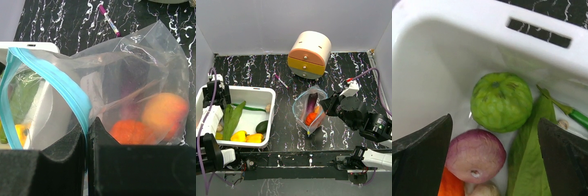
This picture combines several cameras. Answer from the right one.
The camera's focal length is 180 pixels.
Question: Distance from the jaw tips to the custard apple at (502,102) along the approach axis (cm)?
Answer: Approximately 3.3 centimeters

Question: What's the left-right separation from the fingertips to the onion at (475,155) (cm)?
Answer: Left: 2.1 centimeters

